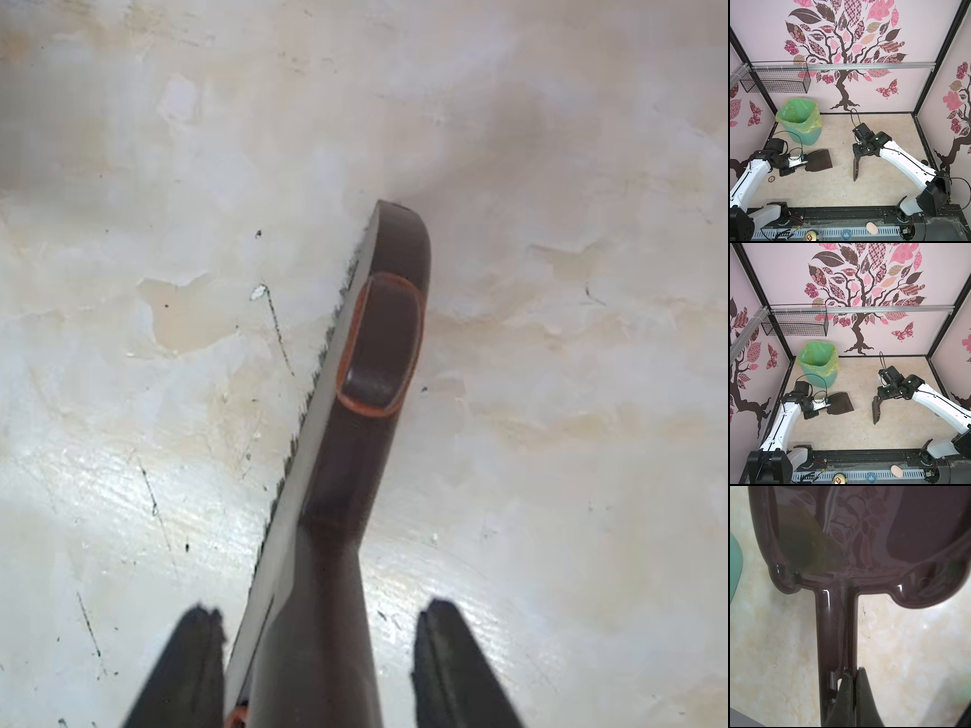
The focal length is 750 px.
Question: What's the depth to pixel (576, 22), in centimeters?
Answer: 26.0

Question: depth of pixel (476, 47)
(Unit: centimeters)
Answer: 26.5

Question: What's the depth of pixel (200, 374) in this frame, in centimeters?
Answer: 29.6

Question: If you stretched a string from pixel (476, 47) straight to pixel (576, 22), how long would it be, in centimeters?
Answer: 3.7

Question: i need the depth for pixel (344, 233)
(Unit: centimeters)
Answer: 28.1

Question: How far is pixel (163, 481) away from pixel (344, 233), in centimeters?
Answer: 11.7

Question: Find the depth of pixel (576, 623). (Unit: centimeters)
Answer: 29.7

